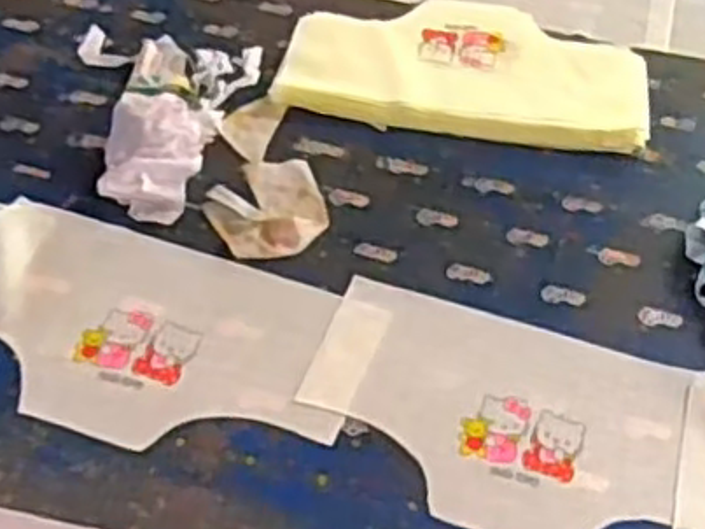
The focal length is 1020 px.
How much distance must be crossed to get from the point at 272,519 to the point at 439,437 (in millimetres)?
124

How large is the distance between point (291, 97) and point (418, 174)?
0.14 meters

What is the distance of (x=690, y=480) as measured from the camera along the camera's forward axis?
0.69m

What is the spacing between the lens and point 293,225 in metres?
0.82

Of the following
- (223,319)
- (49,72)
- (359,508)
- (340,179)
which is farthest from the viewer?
(49,72)

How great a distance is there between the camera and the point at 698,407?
2.373 feet

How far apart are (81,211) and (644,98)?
0.51 m

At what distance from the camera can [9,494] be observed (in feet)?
2.29

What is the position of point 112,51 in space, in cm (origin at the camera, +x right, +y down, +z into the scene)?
(-22.9, -20.5, 99.2)

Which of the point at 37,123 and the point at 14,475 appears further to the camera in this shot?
the point at 37,123

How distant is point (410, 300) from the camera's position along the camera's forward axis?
0.79 meters

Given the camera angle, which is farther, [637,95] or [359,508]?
[637,95]

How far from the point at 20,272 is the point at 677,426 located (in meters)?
0.50

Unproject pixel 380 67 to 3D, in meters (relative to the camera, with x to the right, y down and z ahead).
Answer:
(0.026, -0.185, 0.948)

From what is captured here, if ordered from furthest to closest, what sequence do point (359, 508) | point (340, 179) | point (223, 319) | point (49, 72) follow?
point (49, 72) → point (340, 179) → point (223, 319) → point (359, 508)

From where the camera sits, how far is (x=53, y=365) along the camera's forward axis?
0.76 m

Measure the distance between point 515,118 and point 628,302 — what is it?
0.726 ft

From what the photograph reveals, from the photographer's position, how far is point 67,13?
3.377 ft

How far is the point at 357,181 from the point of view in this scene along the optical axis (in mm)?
875

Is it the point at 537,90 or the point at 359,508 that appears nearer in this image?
the point at 359,508

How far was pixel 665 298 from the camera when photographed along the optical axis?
31.18 inches

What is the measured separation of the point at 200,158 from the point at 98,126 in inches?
4.53

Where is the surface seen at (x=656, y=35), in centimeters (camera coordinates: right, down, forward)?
(31.0, -23.2, 100.2)
